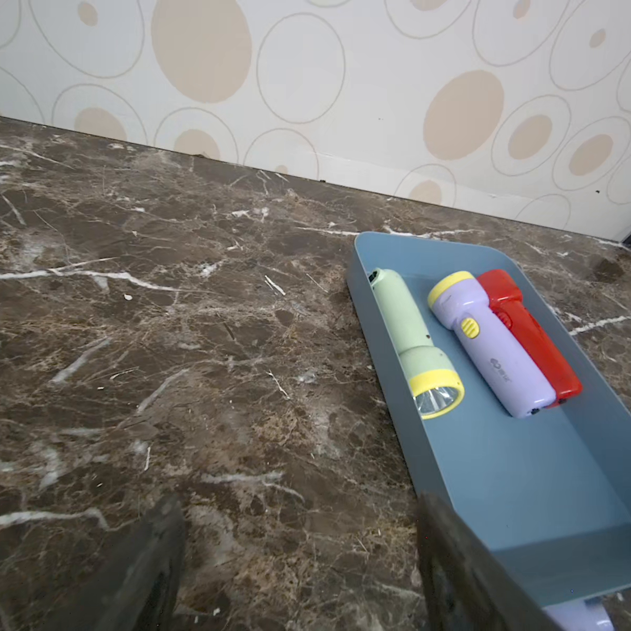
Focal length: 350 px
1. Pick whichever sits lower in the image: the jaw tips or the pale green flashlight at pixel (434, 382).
The jaw tips
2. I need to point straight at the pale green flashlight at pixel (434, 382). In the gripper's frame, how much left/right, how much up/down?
Right 0.090 m, then down 0.054 m
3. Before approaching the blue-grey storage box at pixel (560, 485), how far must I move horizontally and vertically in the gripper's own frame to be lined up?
Right 0.193 m, then down 0.133 m
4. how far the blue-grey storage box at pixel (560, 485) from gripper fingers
0.262 m
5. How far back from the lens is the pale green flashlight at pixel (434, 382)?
0.233 m
